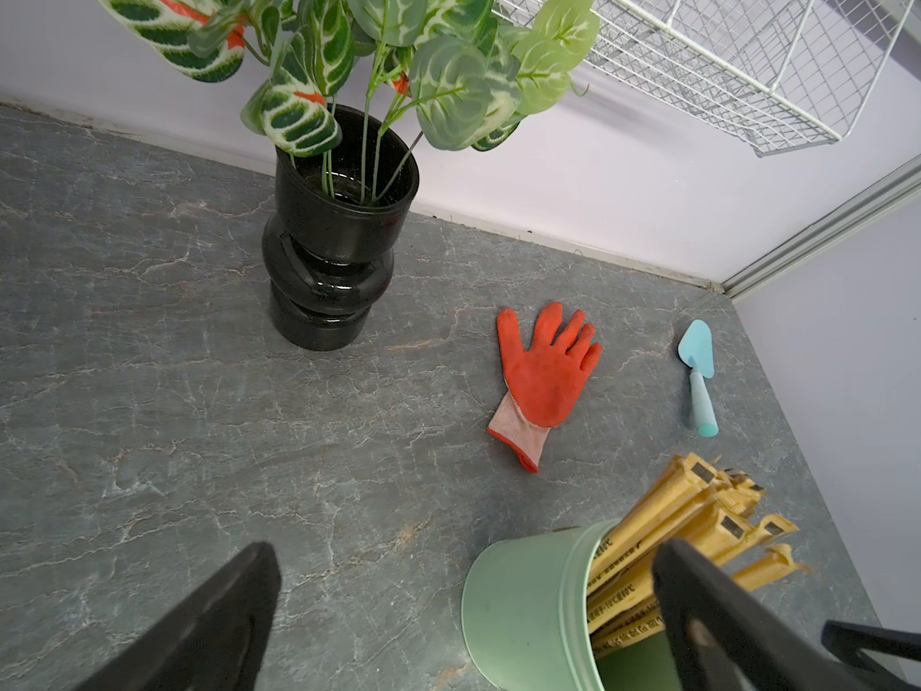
Is the fingertip distance to the black ribbed vase shorter than 0.1 metres? True or false?
false
Tell me whether the jaws would still fall short of the leafy plant seen at <478, 73> once pushed 0.4 metres along their axis. True or false?
false
Exercise: find the lateral displacement from the fingertips to the leafy plant seen at <478, 73>. In m, please.
right 0.010 metres
How far above or below the gripper's pointing line is the leafy plant seen at <478, 73> in the wrist camera image? In m, please.
up 0.112 metres
